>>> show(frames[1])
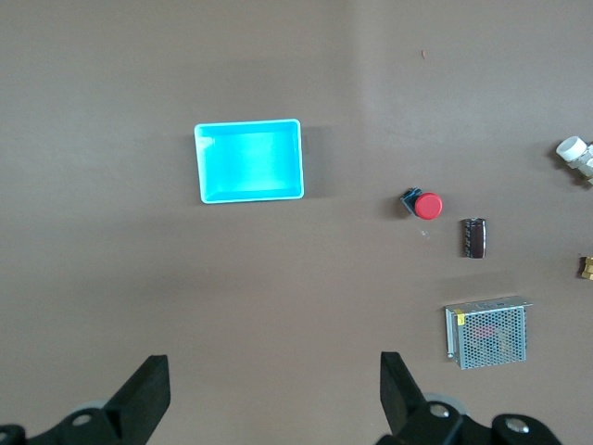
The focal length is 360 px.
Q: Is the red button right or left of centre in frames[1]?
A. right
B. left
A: A. right
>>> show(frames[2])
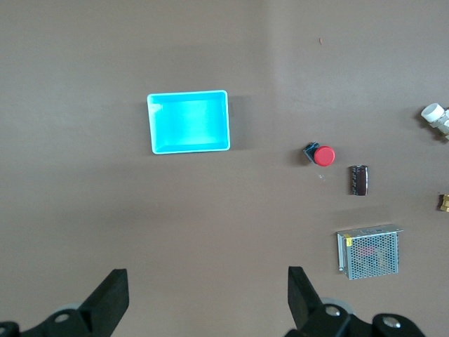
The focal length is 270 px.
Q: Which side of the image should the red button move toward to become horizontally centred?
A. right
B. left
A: B. left
